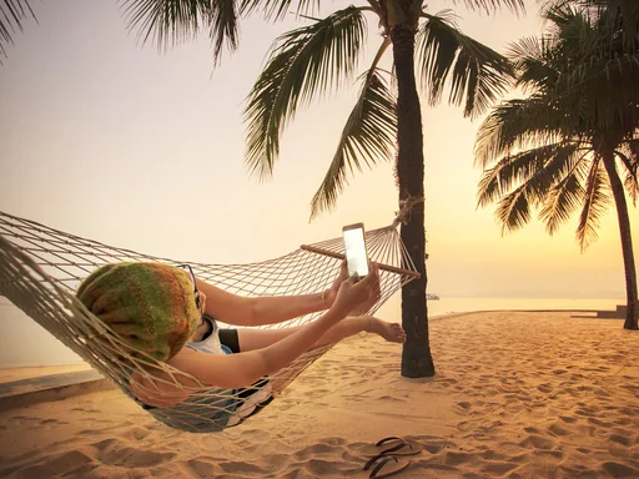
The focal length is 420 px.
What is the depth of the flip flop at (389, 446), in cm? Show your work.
Edge pixels: (363, 449), (422, 446)
Actual size ≈ 22.0 cm
Apparent size = √((422 − 363)² + (449 − 446)²) = 59 px
Distance from the camera = focal length × actual size ÷ apparent size = 420 × 22.0 ÷ 59 = 156.6 cm
